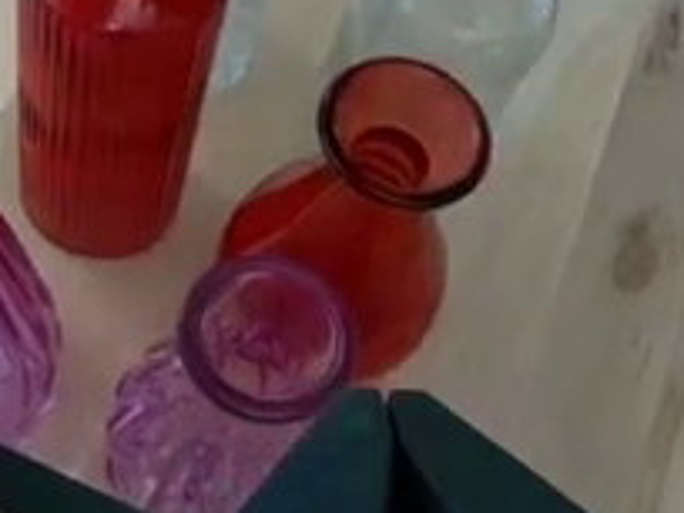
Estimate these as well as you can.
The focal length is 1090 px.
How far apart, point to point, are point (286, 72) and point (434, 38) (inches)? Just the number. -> 3.5
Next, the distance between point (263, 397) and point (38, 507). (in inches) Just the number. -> 2.1
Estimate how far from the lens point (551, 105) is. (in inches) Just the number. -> 16.2
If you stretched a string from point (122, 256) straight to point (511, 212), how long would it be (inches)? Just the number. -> 5.4
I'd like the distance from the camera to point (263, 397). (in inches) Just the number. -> 8.4
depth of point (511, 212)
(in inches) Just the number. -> 15.2
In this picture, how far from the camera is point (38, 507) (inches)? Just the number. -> 6.8
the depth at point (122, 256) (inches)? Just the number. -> 13.3
